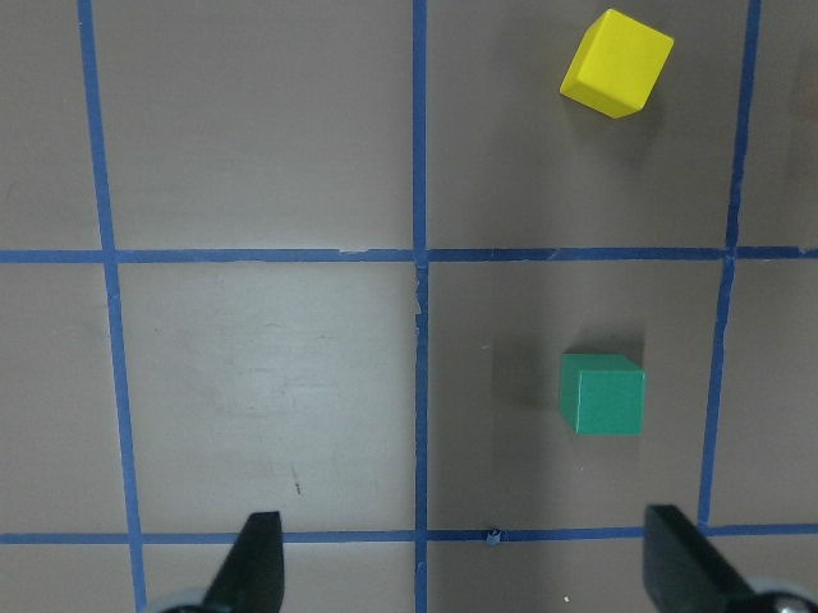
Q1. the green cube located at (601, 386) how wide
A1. 6 cm

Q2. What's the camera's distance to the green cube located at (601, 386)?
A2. 43 cm

